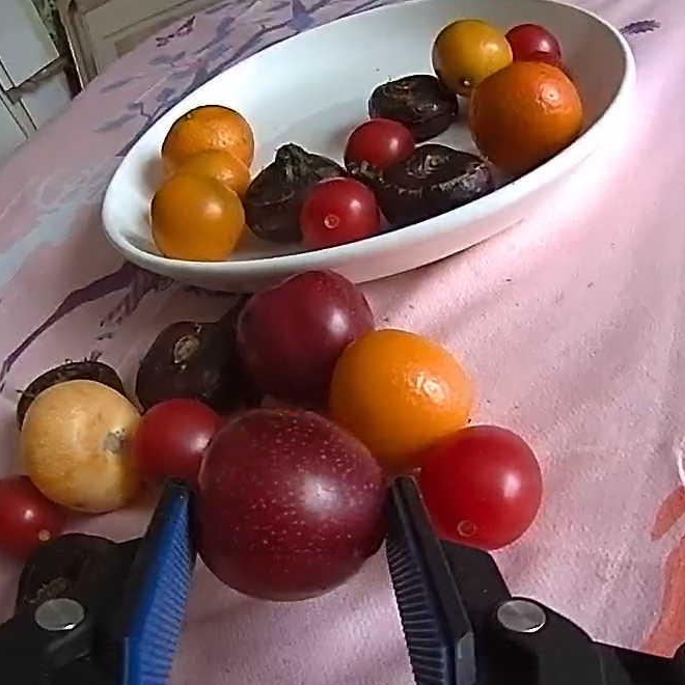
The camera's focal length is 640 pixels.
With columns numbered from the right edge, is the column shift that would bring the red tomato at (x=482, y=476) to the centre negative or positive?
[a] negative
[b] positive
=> [b]
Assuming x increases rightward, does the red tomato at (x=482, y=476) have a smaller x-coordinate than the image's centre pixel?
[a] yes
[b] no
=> [b]
